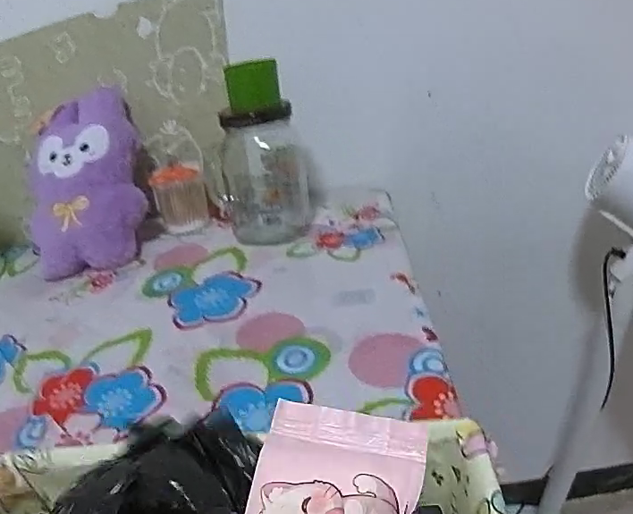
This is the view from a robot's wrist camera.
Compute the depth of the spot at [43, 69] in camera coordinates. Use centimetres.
It's 60.9 centimetres away.
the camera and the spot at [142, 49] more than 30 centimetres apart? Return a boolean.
true
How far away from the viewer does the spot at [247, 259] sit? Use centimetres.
The spot at [247, 259] sits about 54.7 centimetres away.
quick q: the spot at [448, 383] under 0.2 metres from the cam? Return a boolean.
false
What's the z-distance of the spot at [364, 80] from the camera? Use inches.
Looks like 25.1 inches.
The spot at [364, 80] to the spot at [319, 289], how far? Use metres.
Just about 0.295 metres.
